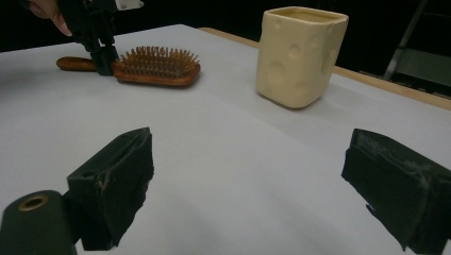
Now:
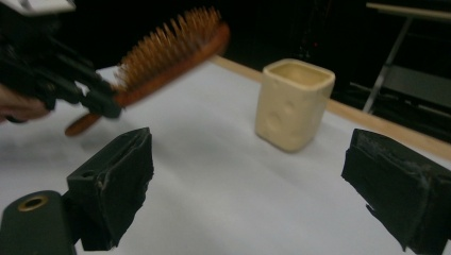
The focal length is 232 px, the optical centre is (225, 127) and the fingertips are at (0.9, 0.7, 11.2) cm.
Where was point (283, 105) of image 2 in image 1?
[287, 50]
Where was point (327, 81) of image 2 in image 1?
[339, 20]
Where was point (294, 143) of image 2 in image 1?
[300, 98]
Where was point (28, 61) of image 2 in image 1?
out of view
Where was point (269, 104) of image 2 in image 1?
[271, 53]
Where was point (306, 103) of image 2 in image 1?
[314, 43]
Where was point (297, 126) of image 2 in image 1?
[303, 75]
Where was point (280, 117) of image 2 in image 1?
[283, 65]
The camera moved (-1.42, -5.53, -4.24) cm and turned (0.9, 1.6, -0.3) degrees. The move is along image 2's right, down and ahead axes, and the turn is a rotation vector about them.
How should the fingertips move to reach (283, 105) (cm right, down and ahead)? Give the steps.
Same point in image 1: (287, 50)
Lens distortion: small
Without the rotation = (287, 50) rotated by (-0.9, -1.6, 0.3) degrees = (280, 55)
Parallax in y = 55 - 105 = -50 px
Pixels from centre = 55 - 127 = -72 px
Depth = (focal length · move down - pixels from centre · move ahead) / parallax = (232 · (-5.53) - (-72) · (-4.24)) / (-50) = (-1282.96 - 305.28) / (-50) = -1588.24 / (-50) = 31.8 cm
Right of the camera = (x - centre x) · depth / focal length = (283 - 225) · 31.8 / 232 = 8.0 cm
Down from the camera = (y - centre y) · depth / focal length = (105 - 127) · 31.8 / 232 = -3.0 cm
From the fingertips = (right, down, depth) - fingertips = (8.0, -3.0, 31.8) - (0.9, 0.7, 11.2) = (7.1, -3.7, 20.6) cm
Between the fingers? no
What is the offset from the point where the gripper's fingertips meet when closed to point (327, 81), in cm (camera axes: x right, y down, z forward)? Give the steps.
Same point in image 1: (339, 20)
Lens distortion: small
Without the rotation = (339, 20) rotated by (-0.9, -1.6, 0.3) degrees = (331, 26)
Parallax in y = 26 - 81 = -55 px
Pixels from centre = 26 - 127 = -101 px
Depth = (focal length · move down - pixels from centre · move ahead) / parallax = (232 · (-5.53) - (-101) · (-4.24)) / (-55) = (-1282.96 - 428.24) / (-55) = -1711.2 / (-55) = 31.1 cm
Right of the camera = (x - centre x) · depth / focal length = (327 - 225) · 31.1 / 232 = 13.7 cm
Down from the camera = (y - centre y) · depth / focal length = (81 - 127) · 31.1 / 232 = -6.2 cm
From the fingertips = (right, down, depth) - fingertips = (13.7, -6.2, 31.1) - (0.9, 0.7, 11.2) = (12.8, -6.9, 19.9) cm
Between the fingers? no
